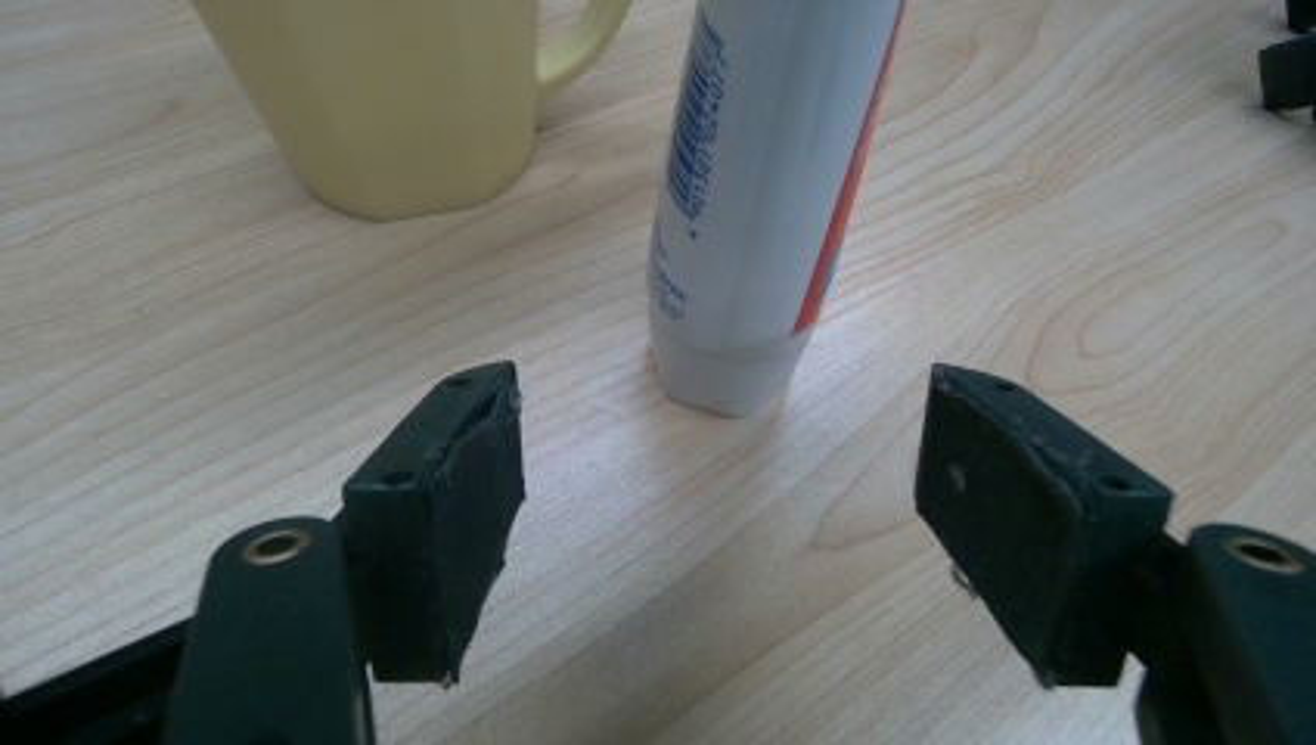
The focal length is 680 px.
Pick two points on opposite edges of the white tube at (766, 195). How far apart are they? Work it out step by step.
Physical size ≈ 3.0 cm
Opposite edges: (669, 172), (844, 215)
Size in the image = sqrt((844 - 669)^2 + (215 - 172)^2) = 180 px
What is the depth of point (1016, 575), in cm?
7.7
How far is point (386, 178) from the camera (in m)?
0.18
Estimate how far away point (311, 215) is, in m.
0.19
